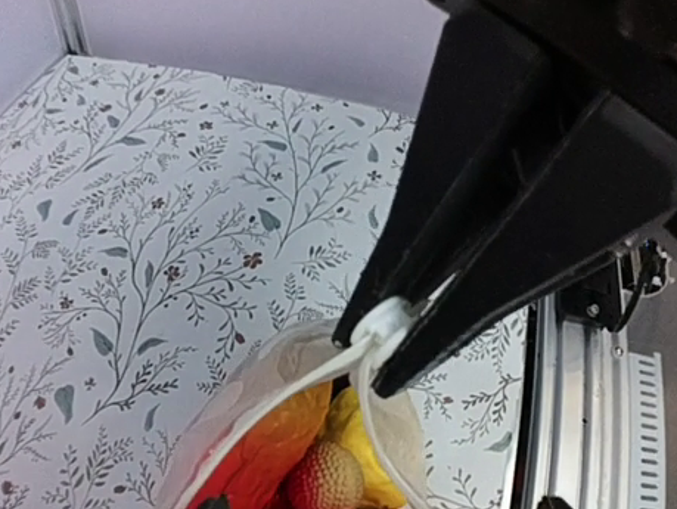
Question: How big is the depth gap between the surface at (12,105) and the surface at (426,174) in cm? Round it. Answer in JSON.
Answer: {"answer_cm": 50}

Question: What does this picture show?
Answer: A black two-fingered gripper holds a small white piece on the rim of an open translucent pouch with colourful items inside, above a surface printed with leaves and branches.

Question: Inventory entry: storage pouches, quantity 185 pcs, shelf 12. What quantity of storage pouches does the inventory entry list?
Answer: The entry lists 185 pcs.

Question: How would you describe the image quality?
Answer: Evenly lit, slightly soft and grainy

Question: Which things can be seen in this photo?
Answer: Black gripper fingers, a translucent pouch with a white rim, red, orange and yellow items, a leaf-patterned surface and a metal rail.

